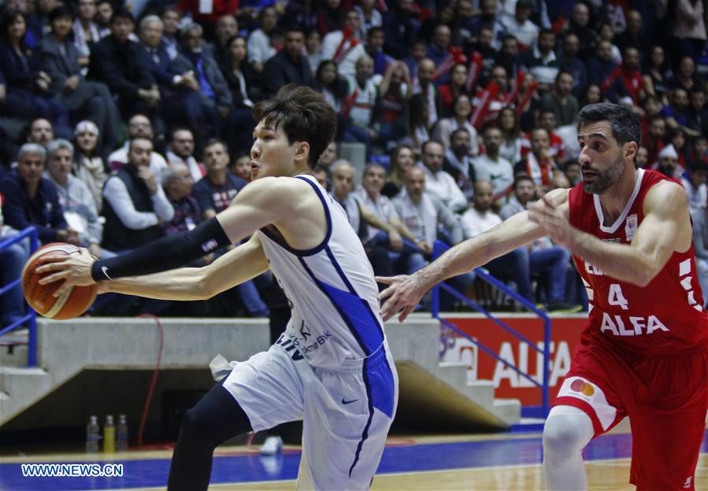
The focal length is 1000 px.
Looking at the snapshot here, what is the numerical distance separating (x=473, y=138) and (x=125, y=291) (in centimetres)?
940

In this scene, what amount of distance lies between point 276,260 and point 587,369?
1.51m

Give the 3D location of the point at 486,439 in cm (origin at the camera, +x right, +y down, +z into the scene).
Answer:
(129, 190, 982)

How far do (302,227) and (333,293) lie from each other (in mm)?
283

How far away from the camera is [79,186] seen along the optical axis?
29.3ft

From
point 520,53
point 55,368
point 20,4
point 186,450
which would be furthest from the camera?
point 520,53

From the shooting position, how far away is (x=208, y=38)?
12.5 meters

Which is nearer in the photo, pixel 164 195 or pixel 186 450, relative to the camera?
pixel 186 450

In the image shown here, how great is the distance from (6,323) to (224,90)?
4.49 metres

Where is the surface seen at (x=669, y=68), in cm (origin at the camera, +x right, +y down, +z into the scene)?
(578, -325, 1838)

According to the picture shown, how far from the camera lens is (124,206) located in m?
8.56

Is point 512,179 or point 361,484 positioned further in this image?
point 512,179

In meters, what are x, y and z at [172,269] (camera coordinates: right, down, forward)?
(-0.76, 0.10, 4.20)

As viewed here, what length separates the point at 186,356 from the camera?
849cm

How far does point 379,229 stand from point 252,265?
561 cm

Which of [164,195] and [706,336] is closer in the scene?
[706,336]

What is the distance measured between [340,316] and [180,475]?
2.84 feet

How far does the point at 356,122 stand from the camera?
12.5 m

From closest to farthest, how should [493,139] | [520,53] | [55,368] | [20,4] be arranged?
[55,368] → [20,4] → [493,139] → [520,53]

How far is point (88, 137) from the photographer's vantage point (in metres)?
9.46

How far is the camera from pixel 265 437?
9125 millimetres

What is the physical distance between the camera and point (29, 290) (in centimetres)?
401

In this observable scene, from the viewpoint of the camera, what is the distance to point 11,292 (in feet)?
26.0
